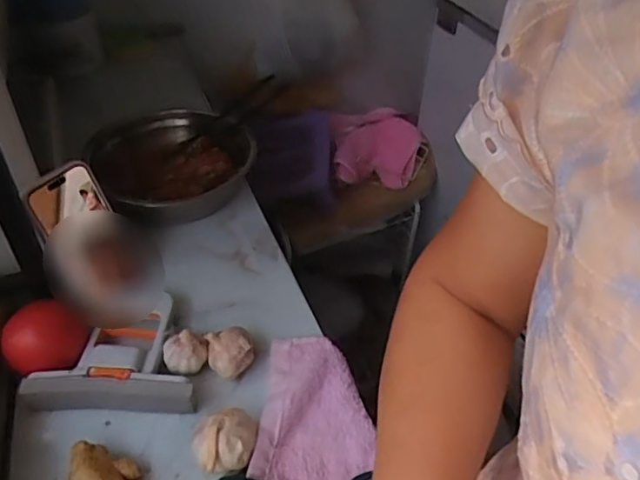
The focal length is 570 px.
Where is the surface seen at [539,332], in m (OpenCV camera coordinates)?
(0.075, 0.032, 0.195)

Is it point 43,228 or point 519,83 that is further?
point 43,228

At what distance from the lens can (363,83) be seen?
1172 mm

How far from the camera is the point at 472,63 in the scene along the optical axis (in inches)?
48.33

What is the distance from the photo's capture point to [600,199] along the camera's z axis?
6.32 inches

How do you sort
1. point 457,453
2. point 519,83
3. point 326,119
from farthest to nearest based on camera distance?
1. point 326,119
2. point 457,453
3. point 519,83

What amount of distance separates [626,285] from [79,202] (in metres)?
0.496

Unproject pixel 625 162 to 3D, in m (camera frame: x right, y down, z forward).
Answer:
(0.088, -0.022, 0.163)

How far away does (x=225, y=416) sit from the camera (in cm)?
46.1

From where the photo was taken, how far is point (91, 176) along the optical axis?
54.3 centimetres

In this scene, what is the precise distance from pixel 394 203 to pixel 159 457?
0.846 metres

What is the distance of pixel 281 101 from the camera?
1019mm

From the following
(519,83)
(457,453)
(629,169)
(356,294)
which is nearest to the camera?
(629,169)

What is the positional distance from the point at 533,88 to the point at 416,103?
1.121m

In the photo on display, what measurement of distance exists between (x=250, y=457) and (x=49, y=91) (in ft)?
1.990

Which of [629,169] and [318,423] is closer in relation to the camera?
[629,169]

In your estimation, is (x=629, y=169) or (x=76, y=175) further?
(x=76, y=175)

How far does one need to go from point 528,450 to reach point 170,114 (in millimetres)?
639

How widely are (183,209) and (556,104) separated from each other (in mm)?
516

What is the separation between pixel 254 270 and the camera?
2.063 ft

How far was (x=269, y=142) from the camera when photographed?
3.609 ft

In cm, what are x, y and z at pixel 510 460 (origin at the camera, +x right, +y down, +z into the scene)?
(11.9, 13.8, 35.6)

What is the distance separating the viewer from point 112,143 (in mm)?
667
